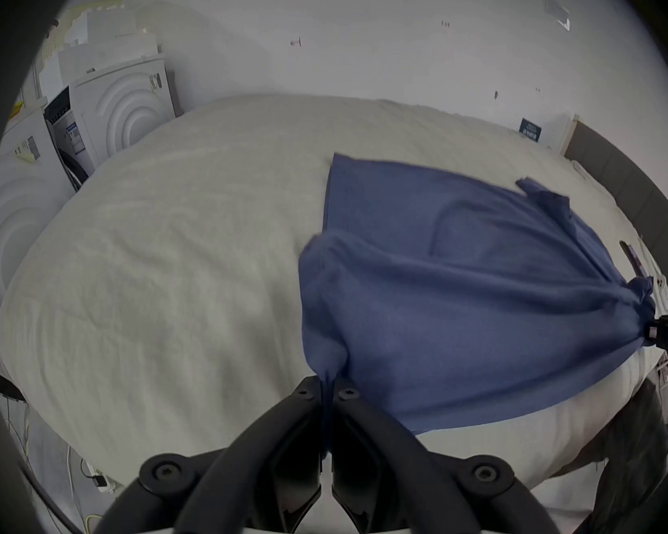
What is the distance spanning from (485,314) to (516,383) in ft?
0.226

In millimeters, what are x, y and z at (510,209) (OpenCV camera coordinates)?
(266, -89, 274)

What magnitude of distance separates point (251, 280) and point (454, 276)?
174 millimetres

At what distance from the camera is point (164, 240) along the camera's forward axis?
198mm

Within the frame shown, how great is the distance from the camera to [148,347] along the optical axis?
12.8 centimetres

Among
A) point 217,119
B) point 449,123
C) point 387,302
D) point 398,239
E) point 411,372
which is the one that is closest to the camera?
point 411,372

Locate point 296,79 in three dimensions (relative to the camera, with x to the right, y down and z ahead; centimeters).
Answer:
(-15.9, -85.6, 81.0)

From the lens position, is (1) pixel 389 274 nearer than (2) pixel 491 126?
Yes

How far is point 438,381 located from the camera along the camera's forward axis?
0.464ft

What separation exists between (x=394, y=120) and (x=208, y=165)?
0.462m

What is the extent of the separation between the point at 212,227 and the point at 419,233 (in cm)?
21.4

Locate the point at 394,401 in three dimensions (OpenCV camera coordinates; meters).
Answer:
(0.042, 0.091, 0.135)

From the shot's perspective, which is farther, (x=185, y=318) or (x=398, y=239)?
(x=398, y=239)

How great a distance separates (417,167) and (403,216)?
5.04 inches

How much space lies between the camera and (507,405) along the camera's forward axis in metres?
0.127

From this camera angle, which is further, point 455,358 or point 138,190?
point 138,190

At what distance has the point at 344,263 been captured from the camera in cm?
19.0

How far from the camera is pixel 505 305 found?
0.178m

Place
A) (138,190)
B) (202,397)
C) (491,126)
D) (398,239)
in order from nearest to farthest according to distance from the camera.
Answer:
(202,397), (398,239), (138,190), (491,126)

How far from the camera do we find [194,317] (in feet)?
0.491

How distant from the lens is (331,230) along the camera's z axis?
0.215m

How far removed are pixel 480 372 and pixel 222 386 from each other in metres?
0.189

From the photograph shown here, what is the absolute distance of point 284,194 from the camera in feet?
0.829
